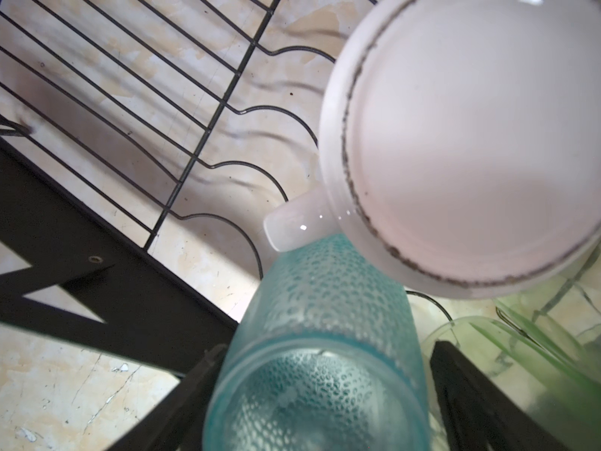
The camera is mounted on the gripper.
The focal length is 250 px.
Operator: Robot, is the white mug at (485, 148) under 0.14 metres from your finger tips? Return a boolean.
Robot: true
